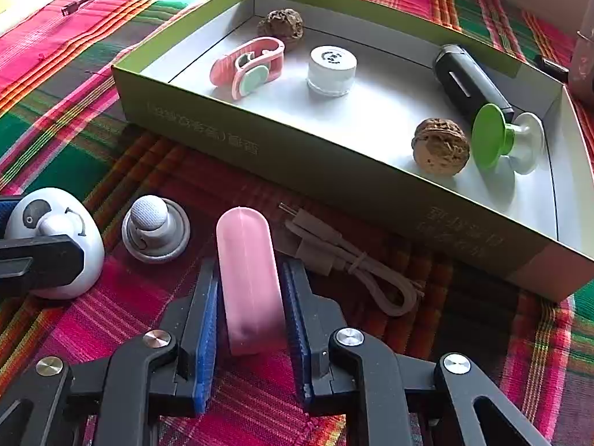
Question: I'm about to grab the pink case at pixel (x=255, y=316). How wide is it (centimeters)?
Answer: About 1.7 cm.

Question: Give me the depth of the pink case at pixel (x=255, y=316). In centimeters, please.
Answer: It's about 9.9 cm away.

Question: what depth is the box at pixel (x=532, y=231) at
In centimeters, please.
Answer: That's 9.5 cm.

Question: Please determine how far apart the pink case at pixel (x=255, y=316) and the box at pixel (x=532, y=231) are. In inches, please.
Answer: Somewhere around 4.0 in.

